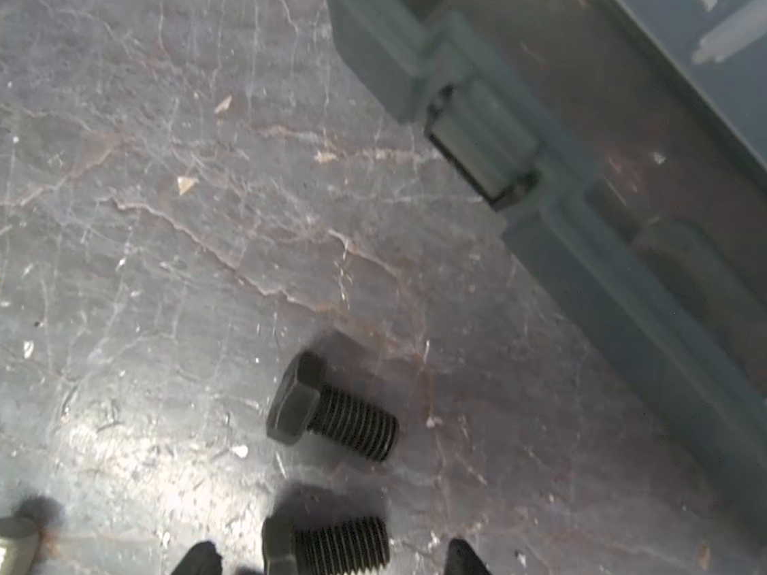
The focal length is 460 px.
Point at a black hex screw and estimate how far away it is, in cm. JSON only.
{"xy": [309, 406], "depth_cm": 11.4}
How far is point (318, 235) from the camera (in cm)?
13.4
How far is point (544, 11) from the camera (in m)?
0.126
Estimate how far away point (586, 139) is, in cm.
12.7
